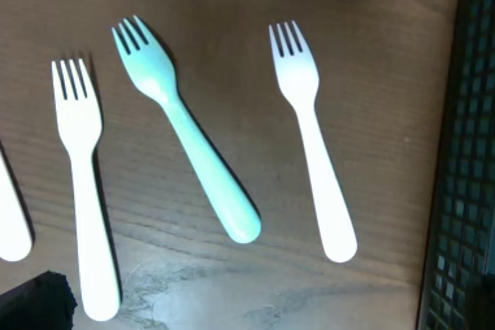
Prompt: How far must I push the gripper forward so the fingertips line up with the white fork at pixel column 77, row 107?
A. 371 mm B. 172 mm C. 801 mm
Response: B.

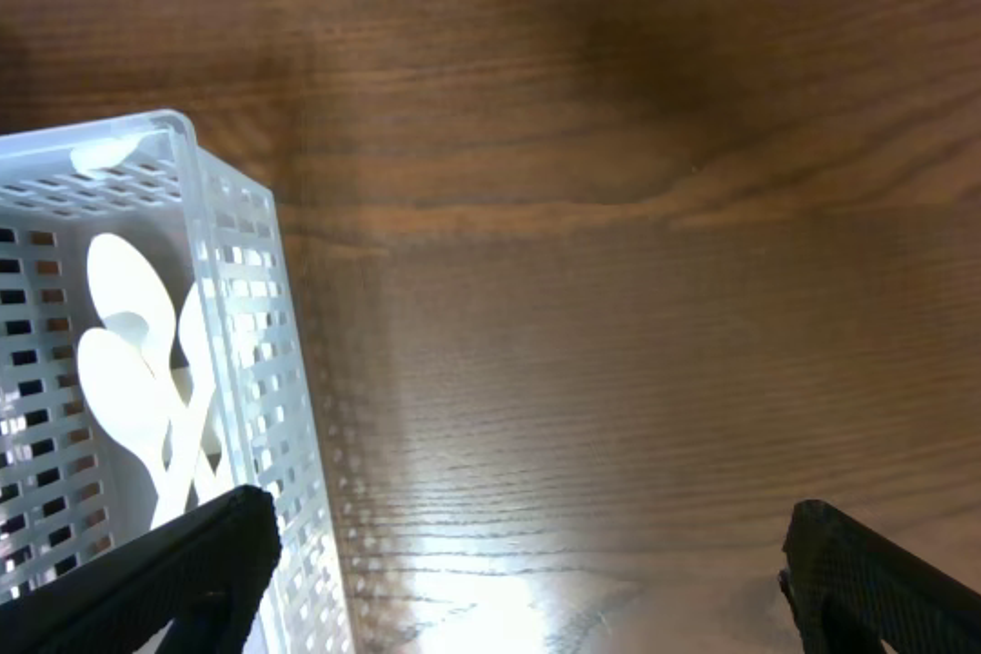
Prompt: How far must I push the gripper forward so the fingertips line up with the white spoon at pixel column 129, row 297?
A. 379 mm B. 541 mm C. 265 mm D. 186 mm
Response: D.

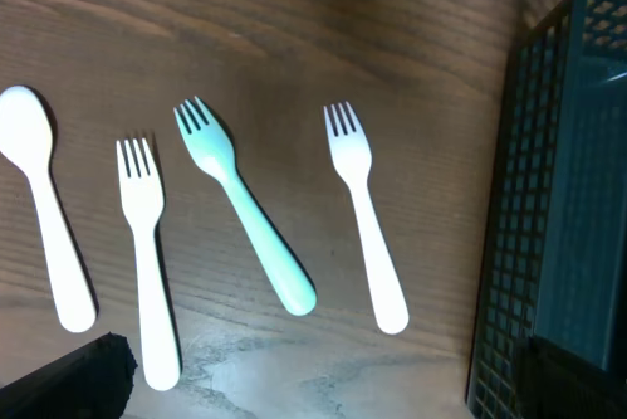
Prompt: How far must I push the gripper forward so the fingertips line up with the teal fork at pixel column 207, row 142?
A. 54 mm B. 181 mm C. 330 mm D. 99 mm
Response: B.

